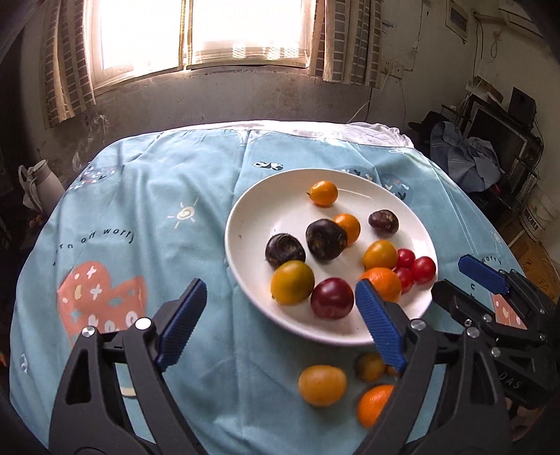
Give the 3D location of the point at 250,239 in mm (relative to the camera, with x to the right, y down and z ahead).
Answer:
(-34, 20, 241)

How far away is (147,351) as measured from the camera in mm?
54

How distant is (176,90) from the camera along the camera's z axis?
2.405 feet

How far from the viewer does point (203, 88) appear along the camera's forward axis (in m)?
0.768

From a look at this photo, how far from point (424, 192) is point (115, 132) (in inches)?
46.03

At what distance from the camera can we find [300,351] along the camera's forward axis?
0.167 meters

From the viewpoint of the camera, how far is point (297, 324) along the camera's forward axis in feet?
0.544

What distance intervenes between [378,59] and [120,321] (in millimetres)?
1115

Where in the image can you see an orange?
(374,406)

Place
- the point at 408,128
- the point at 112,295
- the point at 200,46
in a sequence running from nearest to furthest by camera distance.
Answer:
the point at 112,295, the point at 200,46, the point at 408,128

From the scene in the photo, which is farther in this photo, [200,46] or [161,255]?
[200,46]

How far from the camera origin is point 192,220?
257 mm

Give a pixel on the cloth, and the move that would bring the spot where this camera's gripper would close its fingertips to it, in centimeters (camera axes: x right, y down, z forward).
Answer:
[217,368], offset (-5.3, 8.9, 1.6)

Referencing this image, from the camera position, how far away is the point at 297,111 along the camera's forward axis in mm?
952

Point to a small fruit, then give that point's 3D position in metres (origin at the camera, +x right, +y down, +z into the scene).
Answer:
(369, 366), at (0.076, 0.123, 0.141)

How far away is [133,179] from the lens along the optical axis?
0.966ft

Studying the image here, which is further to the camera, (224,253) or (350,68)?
(350,68)

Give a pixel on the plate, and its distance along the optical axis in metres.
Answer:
(245, 259), 0.217 metres

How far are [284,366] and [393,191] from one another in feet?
1.014

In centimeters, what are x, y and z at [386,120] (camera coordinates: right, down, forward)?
(60.2, -57.4, 101.8)

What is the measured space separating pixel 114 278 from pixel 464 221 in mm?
539
